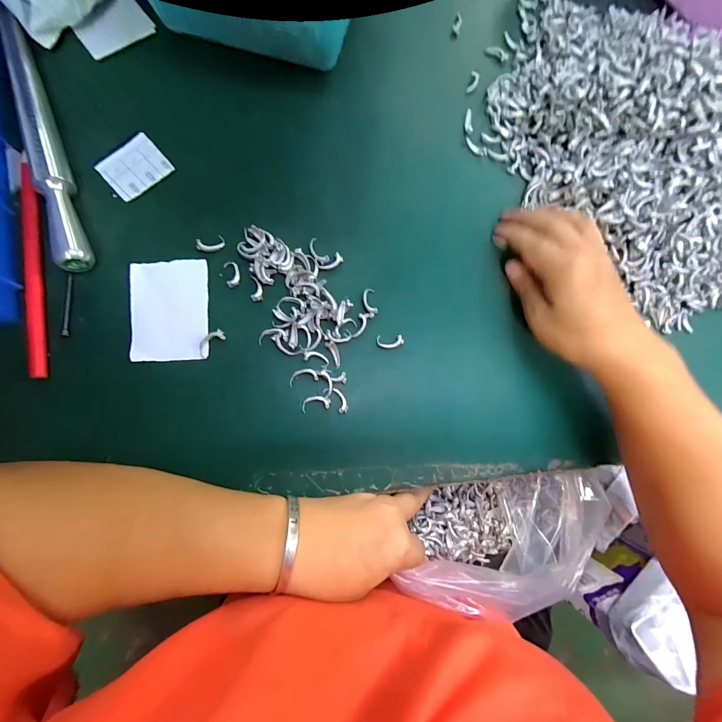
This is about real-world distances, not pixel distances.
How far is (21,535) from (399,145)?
36.5cm

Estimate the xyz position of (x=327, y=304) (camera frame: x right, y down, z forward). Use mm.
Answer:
(-26, -42, 262)

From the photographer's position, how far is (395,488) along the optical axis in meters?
0.253

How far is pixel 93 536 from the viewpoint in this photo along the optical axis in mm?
166

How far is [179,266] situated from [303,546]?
21.8cm

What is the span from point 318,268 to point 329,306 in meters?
0.034

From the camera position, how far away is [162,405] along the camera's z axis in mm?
241

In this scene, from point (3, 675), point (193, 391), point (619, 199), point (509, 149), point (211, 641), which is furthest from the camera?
point (509, 149)

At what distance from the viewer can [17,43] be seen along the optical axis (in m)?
0.254

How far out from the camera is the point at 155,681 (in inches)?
5.21

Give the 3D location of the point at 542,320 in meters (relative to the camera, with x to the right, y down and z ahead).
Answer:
(0.134, -0.029, 0.252)

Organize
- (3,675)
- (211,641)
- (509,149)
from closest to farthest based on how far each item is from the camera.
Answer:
(3,675) → (211,641) → (509,149)

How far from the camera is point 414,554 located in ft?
0.753

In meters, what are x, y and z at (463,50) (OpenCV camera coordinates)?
(0.096, -0.287, 0.327)

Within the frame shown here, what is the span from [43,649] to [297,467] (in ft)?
0.486

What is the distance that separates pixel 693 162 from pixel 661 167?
0.022 meters

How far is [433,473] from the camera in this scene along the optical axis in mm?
258

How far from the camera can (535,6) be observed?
34.2 cm

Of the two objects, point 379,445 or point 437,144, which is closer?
point 379,445

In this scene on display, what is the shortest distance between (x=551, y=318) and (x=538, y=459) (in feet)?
0.373

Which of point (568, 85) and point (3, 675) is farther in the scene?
point (568, 85)

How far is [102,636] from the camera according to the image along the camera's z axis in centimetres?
27.7

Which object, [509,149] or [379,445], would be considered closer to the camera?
[379,445]
